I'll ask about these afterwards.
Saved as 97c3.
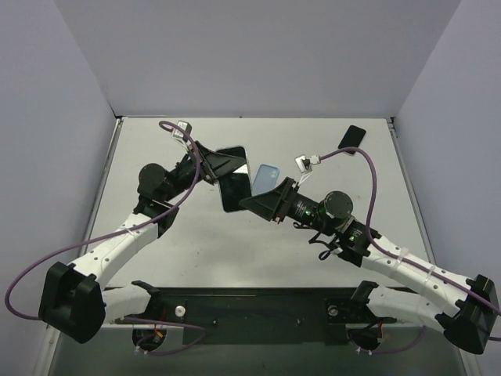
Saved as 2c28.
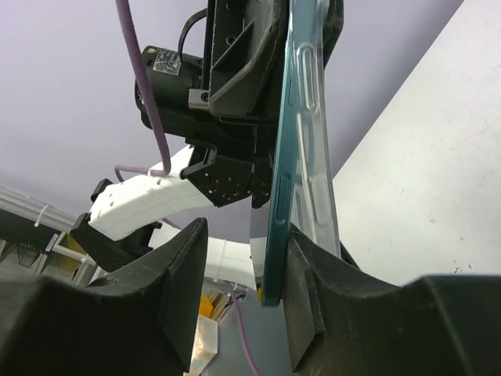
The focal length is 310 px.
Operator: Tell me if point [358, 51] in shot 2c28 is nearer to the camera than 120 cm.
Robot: yes
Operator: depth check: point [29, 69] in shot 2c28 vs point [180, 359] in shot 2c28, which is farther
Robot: point [29, 69] in shot 2c28
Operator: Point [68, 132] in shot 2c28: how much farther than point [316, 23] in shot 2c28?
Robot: 54.7 cm
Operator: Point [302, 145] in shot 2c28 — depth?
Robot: 10.8 cm
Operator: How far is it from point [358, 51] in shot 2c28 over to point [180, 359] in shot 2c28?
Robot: 71.2 cm
